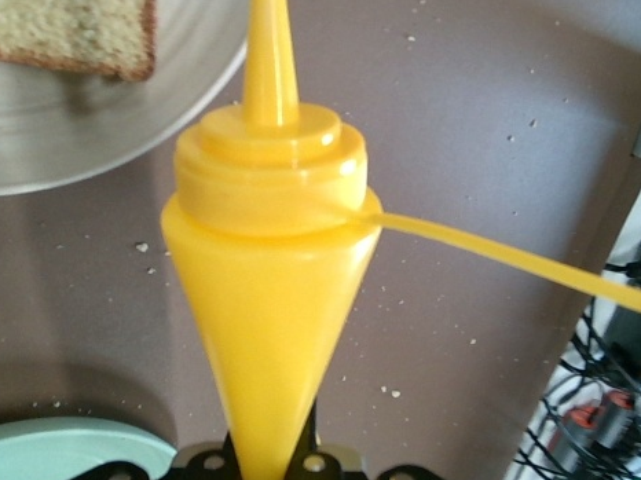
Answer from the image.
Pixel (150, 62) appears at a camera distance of 19 cm.
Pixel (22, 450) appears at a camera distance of 26 cm.
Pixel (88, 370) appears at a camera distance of 26 cm.
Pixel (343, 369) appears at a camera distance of 37 cm.
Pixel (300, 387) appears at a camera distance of 11 cm.
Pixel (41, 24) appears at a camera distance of 16 cm.
